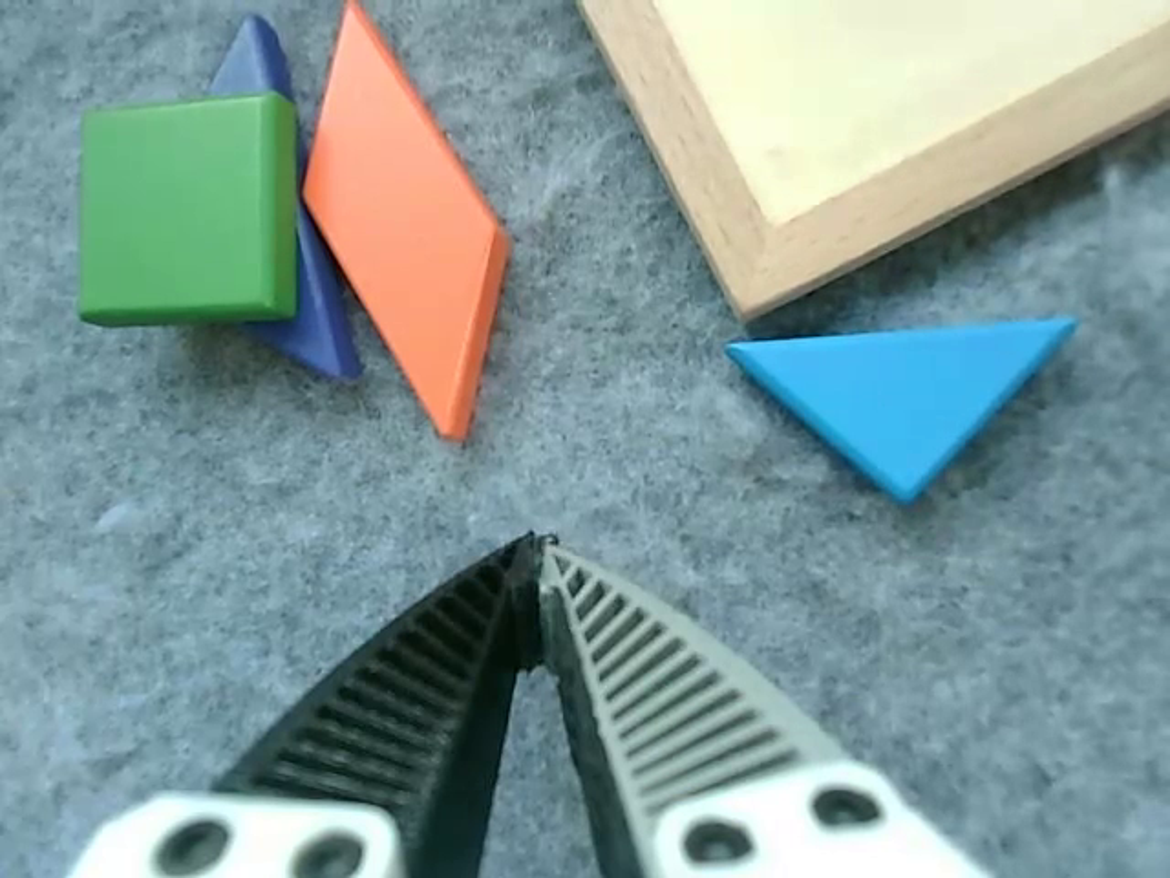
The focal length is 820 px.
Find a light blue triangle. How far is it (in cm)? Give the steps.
Position in the image: (905, 394)
Edges: (900, 330), (913, 498)
Span in pixels = sqrt((913 - 900)^2 + (498 - 330)^2) = 169 px
Actual span: about 2.3 cm
Depth = focal length * actual span / span in pixels = 820 * 2.3 / 169 = 11.2 cm
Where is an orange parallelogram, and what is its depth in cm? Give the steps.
Position in the image: (406, 214)
Edges: (337, 261), (470, 181)
Span in pixels = sqrt((470 - 337)^2 + (261 - 181)^2) = 155 px
Actual span: about 2.5 cm
Depth = focal length * actual span / span in pixels = 820 * 2.5 / 155 = 13.2 cm
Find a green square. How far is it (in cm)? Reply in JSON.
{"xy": [187, 207], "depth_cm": 12.8}
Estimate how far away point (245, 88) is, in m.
0.137
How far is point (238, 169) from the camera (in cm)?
12.6
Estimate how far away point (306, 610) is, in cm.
13.8
